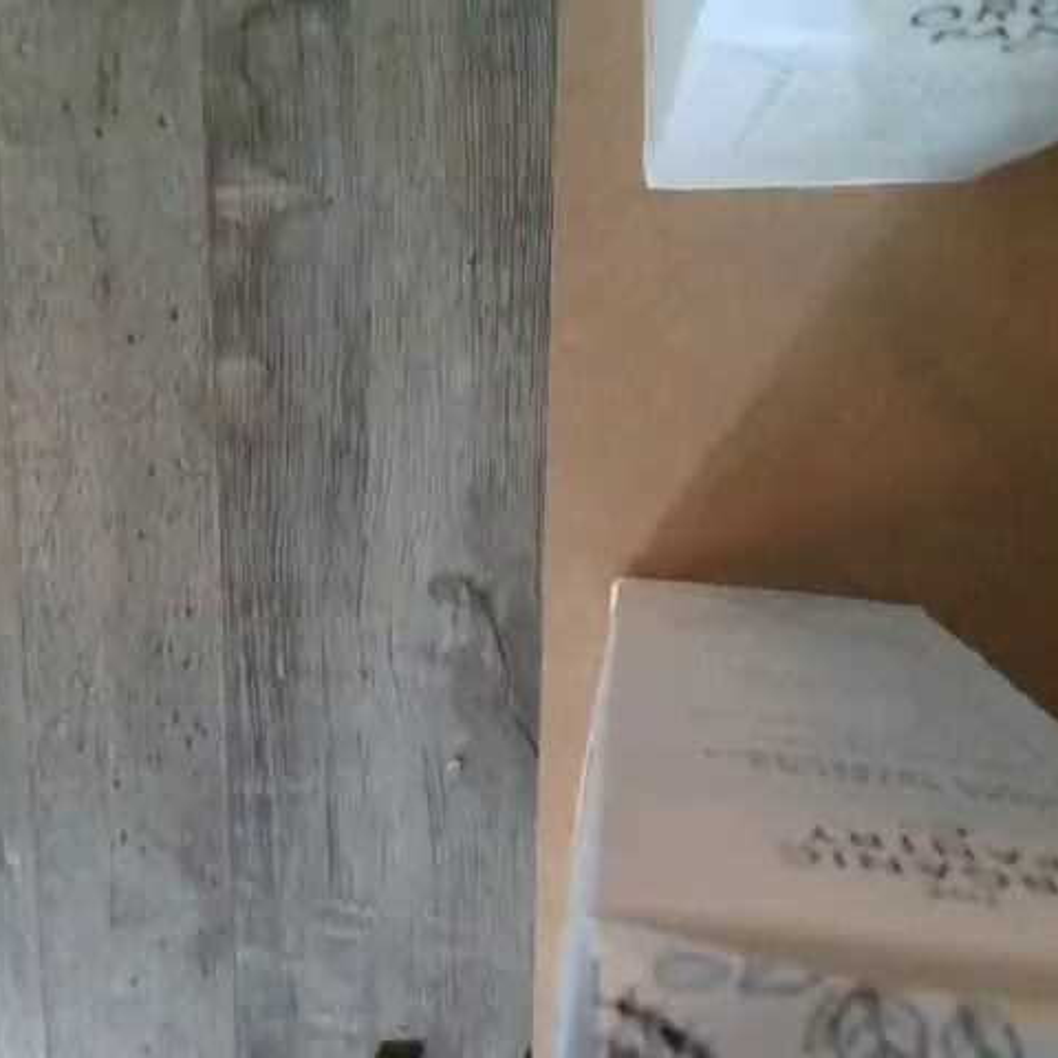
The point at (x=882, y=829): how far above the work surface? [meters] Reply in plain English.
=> It's 0.156 meters up.
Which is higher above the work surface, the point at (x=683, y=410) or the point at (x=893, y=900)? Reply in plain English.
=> It's the point at (x=893, y=900).
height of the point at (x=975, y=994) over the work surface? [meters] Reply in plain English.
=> Its height is 0.187 meters.
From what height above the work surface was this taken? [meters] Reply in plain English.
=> It's 0.284 meters up.
